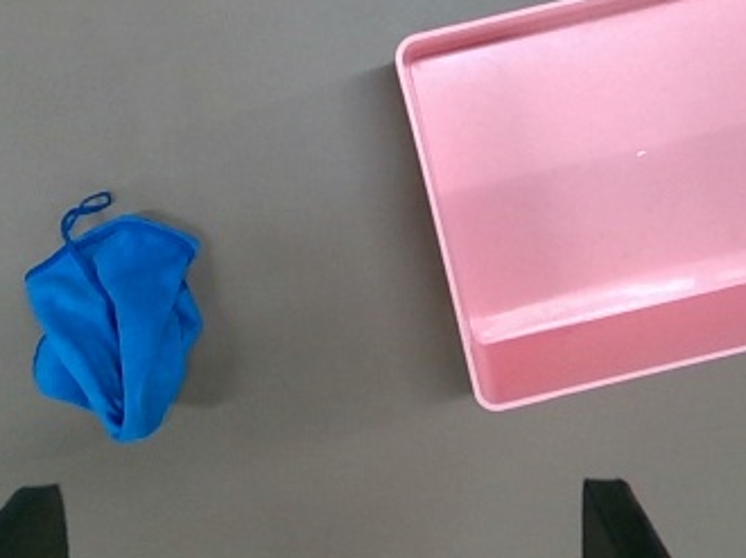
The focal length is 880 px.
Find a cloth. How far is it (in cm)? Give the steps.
Location: (114, 306)
Endpoints: (67, 400), (159, 224)
Size in pixels = √((159 - 67)² + (400 - 224)²) = 199 px
Physical size ≈ 13.6 cm
Depth = focal length · physical size / size in pixels = 880 · 13.6 / 199 = 60.1 cm
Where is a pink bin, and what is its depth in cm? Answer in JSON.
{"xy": [686, 166], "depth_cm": 62.3}
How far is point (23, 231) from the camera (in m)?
0.638
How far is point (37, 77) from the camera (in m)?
0.624
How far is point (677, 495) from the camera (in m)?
0.657
